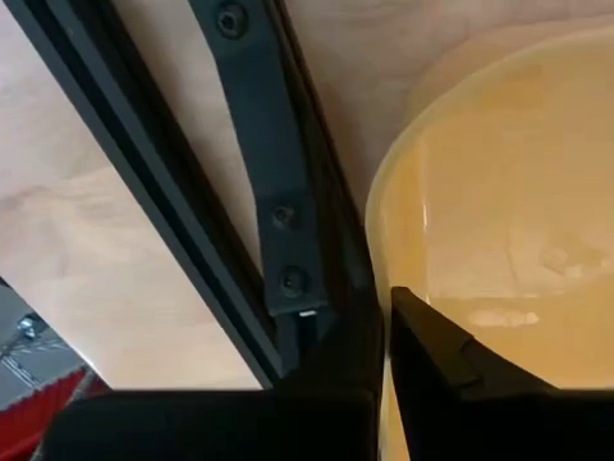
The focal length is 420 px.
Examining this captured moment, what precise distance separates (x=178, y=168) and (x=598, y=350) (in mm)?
209

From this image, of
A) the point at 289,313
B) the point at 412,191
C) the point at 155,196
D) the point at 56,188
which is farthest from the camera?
the point at 56,188

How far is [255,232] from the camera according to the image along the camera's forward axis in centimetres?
18.9

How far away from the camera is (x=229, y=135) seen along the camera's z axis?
16.5cm

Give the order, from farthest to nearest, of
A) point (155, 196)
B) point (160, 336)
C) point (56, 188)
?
point (160, 336)
point (56, 188)
point (155, 196)

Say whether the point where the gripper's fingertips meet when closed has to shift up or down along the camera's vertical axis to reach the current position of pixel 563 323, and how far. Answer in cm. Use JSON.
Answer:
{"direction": "down", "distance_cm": 2.3}

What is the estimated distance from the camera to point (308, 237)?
0.132m

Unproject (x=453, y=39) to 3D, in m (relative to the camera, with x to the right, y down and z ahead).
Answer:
(0.047, -0.062, 0.130)

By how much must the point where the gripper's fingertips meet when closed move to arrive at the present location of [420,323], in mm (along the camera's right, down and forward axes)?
(3, -2, -28)

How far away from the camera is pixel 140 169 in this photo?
17.4 cm

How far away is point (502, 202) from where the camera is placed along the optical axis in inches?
6.15

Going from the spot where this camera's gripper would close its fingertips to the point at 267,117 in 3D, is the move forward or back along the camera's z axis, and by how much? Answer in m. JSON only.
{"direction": "forward", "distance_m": 0.022}

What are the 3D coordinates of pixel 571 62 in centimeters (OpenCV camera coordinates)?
(8.4, -5.4, 12.5)

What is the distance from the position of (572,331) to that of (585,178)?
0.080 meters

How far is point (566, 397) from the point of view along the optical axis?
0.033 m

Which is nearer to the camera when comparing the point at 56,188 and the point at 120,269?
the point at 56,188

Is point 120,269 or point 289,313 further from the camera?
point 120,269

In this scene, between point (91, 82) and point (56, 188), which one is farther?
point (56, 188)

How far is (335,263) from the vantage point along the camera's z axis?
14.1 centimetres

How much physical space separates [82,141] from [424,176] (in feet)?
0.464

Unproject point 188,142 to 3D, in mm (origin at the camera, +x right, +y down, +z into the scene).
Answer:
(-47, -35, 170)

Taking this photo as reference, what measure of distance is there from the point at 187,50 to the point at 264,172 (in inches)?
2.16

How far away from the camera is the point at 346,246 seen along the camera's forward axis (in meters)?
0.151

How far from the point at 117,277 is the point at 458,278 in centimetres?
17.6

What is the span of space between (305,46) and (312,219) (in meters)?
0.060

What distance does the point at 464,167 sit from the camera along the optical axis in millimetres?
152

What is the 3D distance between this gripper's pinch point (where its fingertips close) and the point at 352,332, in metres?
0.033
